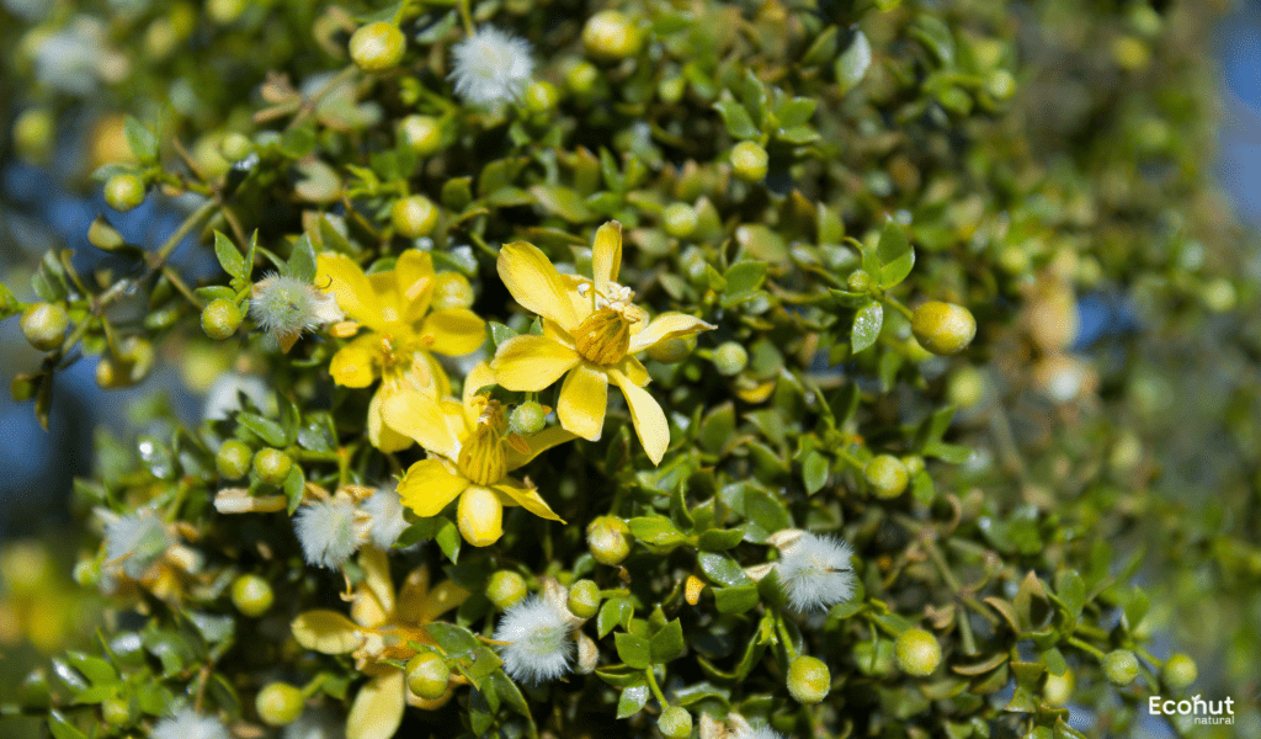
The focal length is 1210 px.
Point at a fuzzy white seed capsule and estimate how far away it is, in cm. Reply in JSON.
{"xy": [817, 572], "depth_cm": 11.5}
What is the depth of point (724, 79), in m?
0.133
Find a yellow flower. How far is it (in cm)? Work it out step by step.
Pixel: (586, 339)
Edges: (521, 242), (660, 461)
Apparent size = √((660 - 521)² + (461 - 242)²) = 259 px
Actual size ≈ 2.4 cm
Depth = focal length × actual size / apparent size = 1210 × 2.4 / 259 = 11.2 cm
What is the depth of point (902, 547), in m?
0.136
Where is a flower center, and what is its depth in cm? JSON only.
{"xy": [485, 447], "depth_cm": 11.2}
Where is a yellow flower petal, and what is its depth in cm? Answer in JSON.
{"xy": [644, 418], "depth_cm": 11.4}
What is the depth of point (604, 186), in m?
0.131
